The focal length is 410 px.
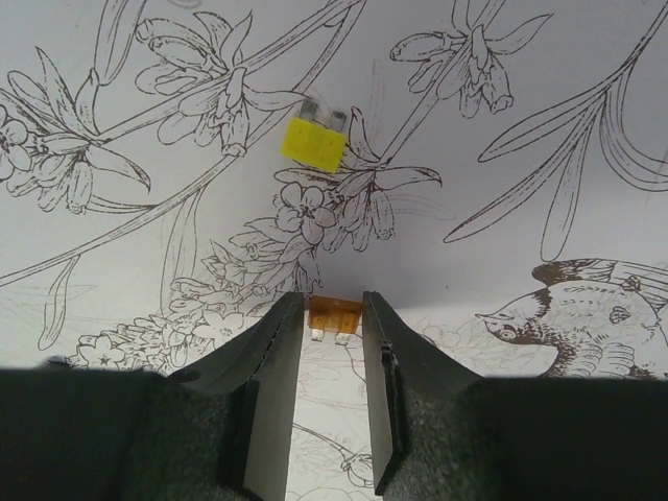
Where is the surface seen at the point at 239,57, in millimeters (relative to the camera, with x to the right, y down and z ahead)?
(-30, -59, 123)

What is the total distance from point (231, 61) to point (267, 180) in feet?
0.12

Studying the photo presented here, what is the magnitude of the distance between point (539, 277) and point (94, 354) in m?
0.17

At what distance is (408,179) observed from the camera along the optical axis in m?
0.14

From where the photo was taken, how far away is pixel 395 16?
11.9 centimetres

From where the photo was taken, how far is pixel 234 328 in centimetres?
15.7

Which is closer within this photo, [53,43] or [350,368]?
[53,43]

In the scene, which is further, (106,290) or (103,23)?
(106,290)

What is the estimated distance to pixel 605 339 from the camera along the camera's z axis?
158 mm

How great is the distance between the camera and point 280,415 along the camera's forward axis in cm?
9.0

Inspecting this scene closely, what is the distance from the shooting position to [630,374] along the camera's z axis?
0.16 m

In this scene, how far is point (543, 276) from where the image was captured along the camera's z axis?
0.15m

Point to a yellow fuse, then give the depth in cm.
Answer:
(317, 143), 12.9 cm

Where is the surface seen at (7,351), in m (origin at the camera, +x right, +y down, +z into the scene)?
(-0.131, 0.039, 0.161)

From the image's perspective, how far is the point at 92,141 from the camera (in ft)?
0.43

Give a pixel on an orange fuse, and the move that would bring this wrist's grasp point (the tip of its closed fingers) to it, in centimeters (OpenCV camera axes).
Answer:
[335, 308], offset (0.5, 0.2, 0.1)

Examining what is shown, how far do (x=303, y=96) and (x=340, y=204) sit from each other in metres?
0.04

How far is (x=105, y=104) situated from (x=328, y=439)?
153 mm

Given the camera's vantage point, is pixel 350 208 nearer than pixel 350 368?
Yes
